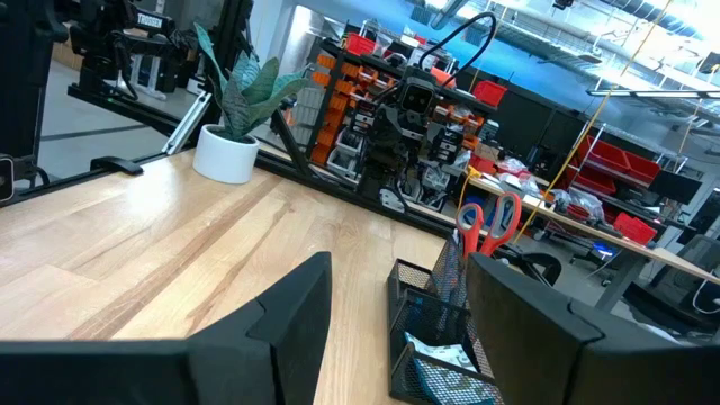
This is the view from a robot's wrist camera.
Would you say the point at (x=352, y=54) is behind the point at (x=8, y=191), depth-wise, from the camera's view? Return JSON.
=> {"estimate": true}
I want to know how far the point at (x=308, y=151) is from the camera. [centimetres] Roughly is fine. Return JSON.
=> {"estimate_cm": 275}
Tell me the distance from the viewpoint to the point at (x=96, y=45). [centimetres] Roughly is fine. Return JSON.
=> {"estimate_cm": 68}
